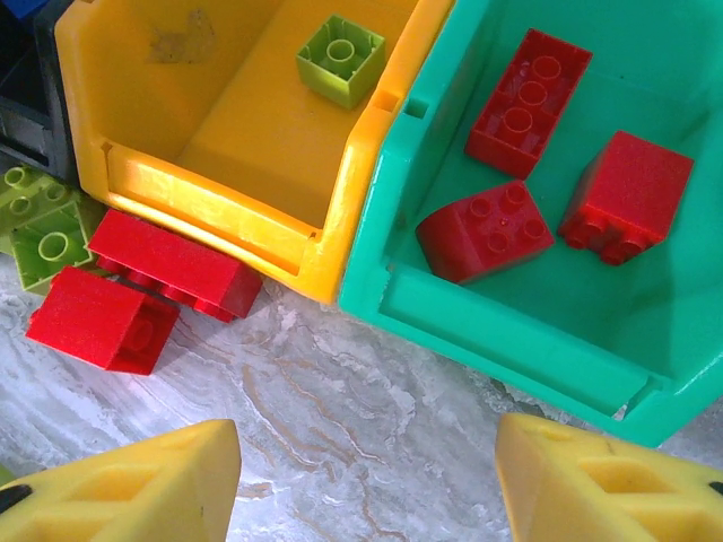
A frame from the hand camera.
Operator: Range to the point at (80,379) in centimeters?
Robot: 19.5 cm
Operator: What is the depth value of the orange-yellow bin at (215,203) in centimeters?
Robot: 16.8 cm
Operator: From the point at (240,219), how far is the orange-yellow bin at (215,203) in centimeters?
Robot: 1.2 cm
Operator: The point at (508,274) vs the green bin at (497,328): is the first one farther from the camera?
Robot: yes
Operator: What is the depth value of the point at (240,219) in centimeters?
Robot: 16.7 cm
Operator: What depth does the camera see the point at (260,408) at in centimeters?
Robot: 18.7 cm
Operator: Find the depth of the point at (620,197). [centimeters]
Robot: 17.0 cm
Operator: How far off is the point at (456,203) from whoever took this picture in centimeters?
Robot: 18.3 cm
